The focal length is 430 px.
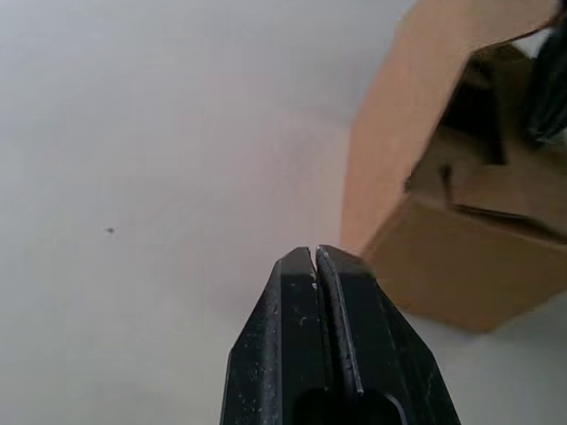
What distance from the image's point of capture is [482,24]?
119mm

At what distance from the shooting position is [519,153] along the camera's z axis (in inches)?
5.55

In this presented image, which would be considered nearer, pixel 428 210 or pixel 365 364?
pixel 365 364

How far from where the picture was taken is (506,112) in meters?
0.154

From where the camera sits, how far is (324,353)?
6.2 centimetres

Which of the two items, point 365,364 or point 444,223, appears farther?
point 444,223

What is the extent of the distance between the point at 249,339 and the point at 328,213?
117 mm

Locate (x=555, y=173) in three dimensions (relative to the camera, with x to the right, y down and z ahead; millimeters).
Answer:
(91, -13, 142)

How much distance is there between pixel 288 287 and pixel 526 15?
97mm

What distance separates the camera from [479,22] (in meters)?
0.120

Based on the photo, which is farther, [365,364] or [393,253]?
[393,253]

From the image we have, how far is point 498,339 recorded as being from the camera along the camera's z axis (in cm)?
15.6

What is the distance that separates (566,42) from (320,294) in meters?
0.126

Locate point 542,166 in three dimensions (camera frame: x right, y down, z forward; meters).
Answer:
(0.086, -0.015, 0.141)

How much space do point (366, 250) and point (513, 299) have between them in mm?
53

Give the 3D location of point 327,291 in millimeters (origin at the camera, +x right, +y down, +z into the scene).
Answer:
(8, 14, 73)

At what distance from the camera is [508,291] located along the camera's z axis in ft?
0.457

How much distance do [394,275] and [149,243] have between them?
0.087 metres

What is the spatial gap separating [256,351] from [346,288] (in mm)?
18

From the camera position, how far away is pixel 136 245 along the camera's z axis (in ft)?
0.488

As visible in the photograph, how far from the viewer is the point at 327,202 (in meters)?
0.182
